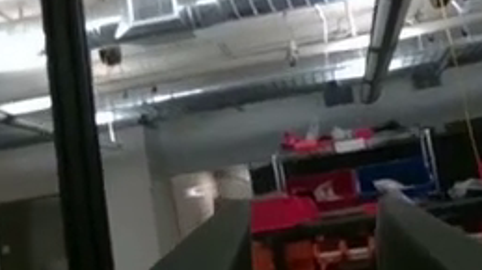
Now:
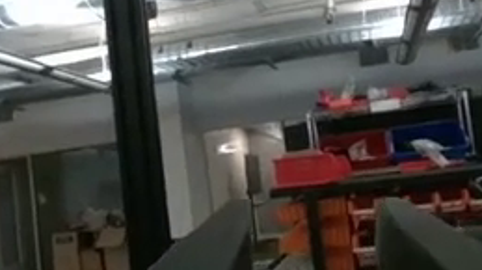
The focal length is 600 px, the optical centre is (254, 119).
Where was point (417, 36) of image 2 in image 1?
[379, 76]
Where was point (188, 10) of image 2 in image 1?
[152, 55]
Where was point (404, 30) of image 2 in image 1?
[366, 71]
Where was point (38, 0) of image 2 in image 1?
out of view
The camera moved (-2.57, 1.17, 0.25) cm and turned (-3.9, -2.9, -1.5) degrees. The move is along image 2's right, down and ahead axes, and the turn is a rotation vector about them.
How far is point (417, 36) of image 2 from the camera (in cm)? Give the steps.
In image 1: (379, 76)
Lens distortion: small
With the camera's turn undone = (379, 76) rotated by (3.9, 2.9, 1.5) degrees = (414, 38)
Shift in x = 414 - 417 = -3 px, too small to triangulate
Depth by eye ≈ 459.0 cm
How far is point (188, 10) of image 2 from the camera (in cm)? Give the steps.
In image 1: (152, 55)
Lens distortion: small
With the camera's turn undone = (152, 55) rotated by (3.9, 2.9, 1.5) degrees = (184, 12)
Shift in x = 184 - 188 = -4 px, too small to triangulate
Depth by eye ≈ 486.4 cm
